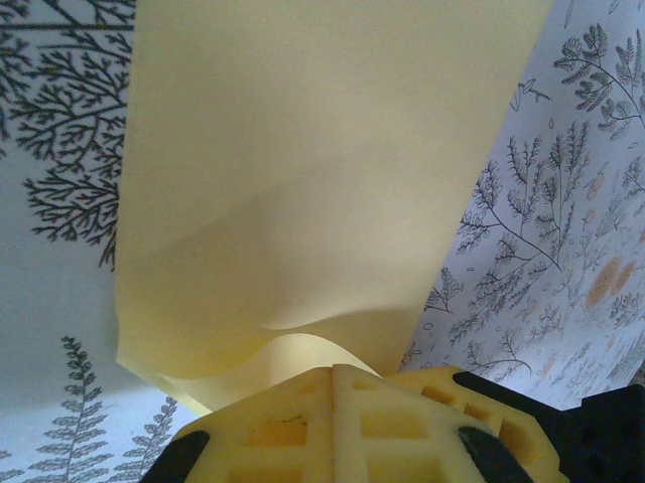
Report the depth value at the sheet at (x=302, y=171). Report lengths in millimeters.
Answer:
89 mm.
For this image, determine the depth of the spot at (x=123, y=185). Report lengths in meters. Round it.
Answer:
The spot at (x=123, y=185) sits about 0.07 m away.
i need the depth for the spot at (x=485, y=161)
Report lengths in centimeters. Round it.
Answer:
I'd say 13 cm.
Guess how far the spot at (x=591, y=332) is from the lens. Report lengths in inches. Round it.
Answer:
12 in, roughly.
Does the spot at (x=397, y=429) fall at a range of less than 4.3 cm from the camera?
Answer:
no
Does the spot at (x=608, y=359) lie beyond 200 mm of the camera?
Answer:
yes
